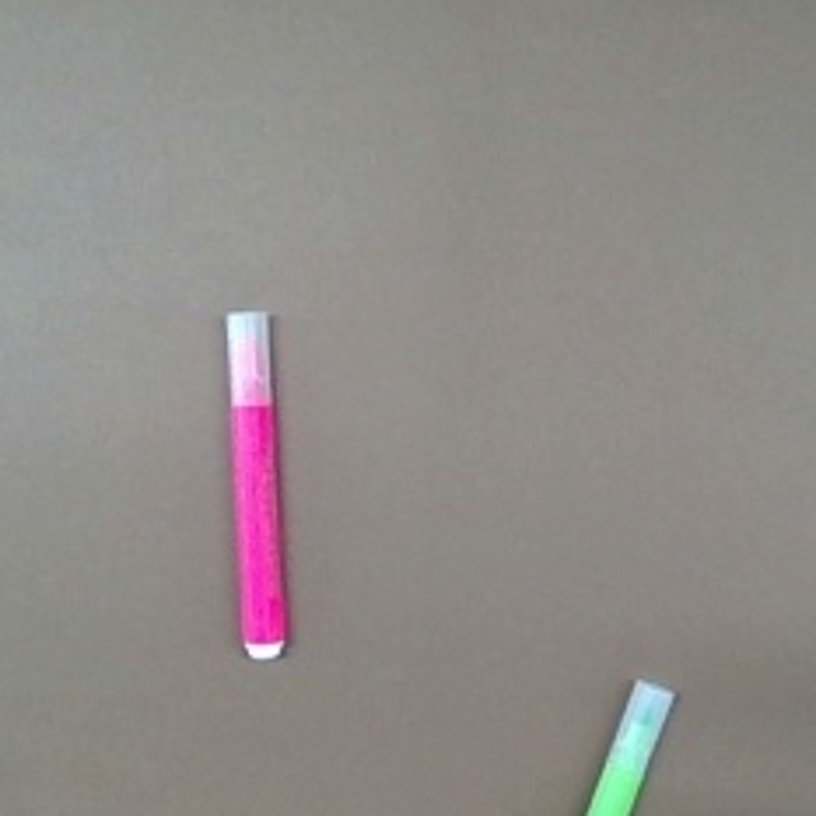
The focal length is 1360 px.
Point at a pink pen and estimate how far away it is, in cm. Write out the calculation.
Position in the image: (250, 327)
Edge pixels: (246, 312), (265, 655)
Size in pixels = √((265 − 246)² + (655 − 312)²) = 344 px
Actual size ≈ 13.1 cm
Depth = focal length × actual size ÷ size in pixels = 1360 × 13.1 ÷ 344 = 51.8 cm
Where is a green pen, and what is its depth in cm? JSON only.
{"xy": [614, 800], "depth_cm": 52.4}
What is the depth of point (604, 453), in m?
0.52
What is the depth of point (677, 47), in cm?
50.2
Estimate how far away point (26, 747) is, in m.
0.54
